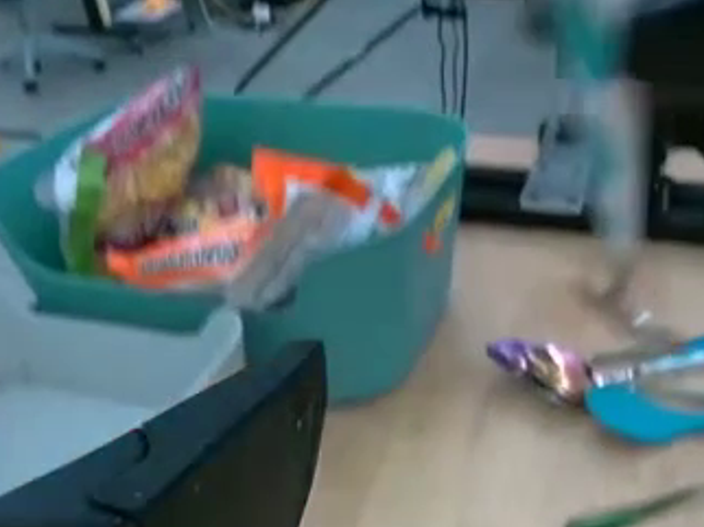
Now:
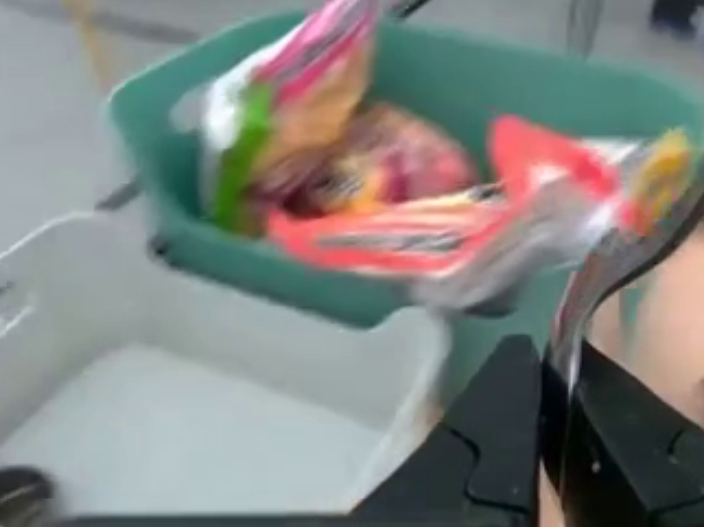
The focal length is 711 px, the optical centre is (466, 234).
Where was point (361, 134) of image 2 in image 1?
[203, 188]
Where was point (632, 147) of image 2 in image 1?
[418, 170]
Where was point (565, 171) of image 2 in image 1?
[311, 185]
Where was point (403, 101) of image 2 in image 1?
[241, 160]
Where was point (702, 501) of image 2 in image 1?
on the gripper
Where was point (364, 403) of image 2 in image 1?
hidden
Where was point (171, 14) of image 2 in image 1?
hidden
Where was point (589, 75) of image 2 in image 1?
[384, 118]
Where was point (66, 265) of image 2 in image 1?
out of view
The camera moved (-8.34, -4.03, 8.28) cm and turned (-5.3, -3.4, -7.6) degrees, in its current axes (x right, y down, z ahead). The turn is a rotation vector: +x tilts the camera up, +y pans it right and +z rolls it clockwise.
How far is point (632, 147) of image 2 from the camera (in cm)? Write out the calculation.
Same point in image 1: (418, 170)
Lens distortion: small
With the camera's turn undone = (418, 170) rotated by (5.3, 3.4, 7.6) degrees = (473, 100)
Disparity in x = 473 - 632 = -159 px
Pixels from centre = 473 - 466 = 7 px
Depth = (focal length · move right - pixels from centre · move ahead) / disparity = (711 · (-8.34) - 7 · 8.28) / (-159) = (-5929.74 - 57.96) / (-159) = -5987.7 / (-159) = 37.7 cm
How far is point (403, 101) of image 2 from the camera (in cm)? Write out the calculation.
Same point in image 1: (241, 160)
Lens distortion: small
With the camera's turn undone = (241, 160) rotated by (5.3, 3.4, 7.6) degrees = (299, 68)
Disparity in x = 299 - 403 = -104 px
Pixels from centre = 299 - 466 = -167 px
Depth = (focal length · move right - pixels from centre · move ahead) / disparity = (711 · (-8.34) - (-167) · 8.28) / (-104) = (-5929.74 - (-1382.76)) / (-104) = -4546.98 / (-104) = 43.7 cm
